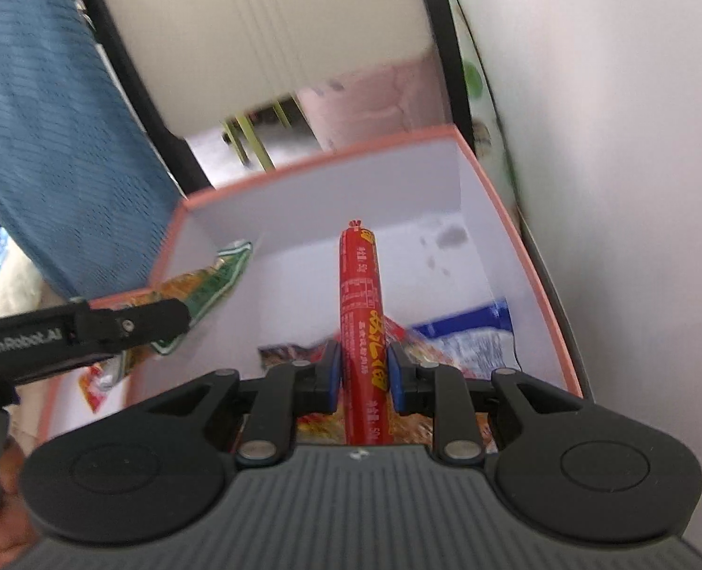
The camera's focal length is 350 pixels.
**Question:** Find the distance between the red sausage stick at pixel (x=361, y=295) and the camera. No need to be exact.
**Answer:** That's 6 inches.

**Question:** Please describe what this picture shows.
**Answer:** A black gripper holds a slender red wrapped stick above a white, pink-rimmed container with colourful packets inside, beside a pale wall.

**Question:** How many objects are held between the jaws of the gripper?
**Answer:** The gripper is holding one object.

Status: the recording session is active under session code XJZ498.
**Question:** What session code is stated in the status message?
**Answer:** The session code is XJZ498.

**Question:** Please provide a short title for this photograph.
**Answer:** Gripper holding a wrapped stick

